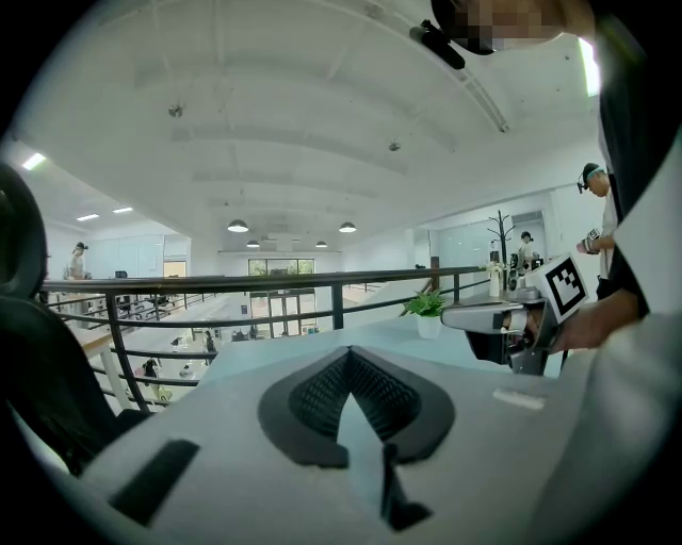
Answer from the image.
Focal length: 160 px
For this image, determine the depth of the point at (472, 246). Use a full sentence.

From where the picture was taken, the point at (472, 246) is about 13.6 ft away.

Based on this photo, what's the distance between the point at (448, 165) and the point at (360, 125)? Use a full sentence.

The segment joining the point at (448, 165) and the point at (360, 125) has a length of 7.0 ft.

Tell me if the point at (217, 296) is farther away than the point at (335, 124).

yes

depth of the point at (373, 199)
Use a full sentence.

The scene depth at the point at (373, 199) is 17.8 ft.

Given the point at (325, 260) and the point at (448, 165), return the one closer to the camera. Use a full sentence.

Between the point at (325, 260) and the point at (448, 165), the one closer to the camera is the point at (448, 165).

Give me the depth of the point at (360, 125). Use a full sentence.

Measured from the camera, the point at (360, 125) is 8.0 ft away.

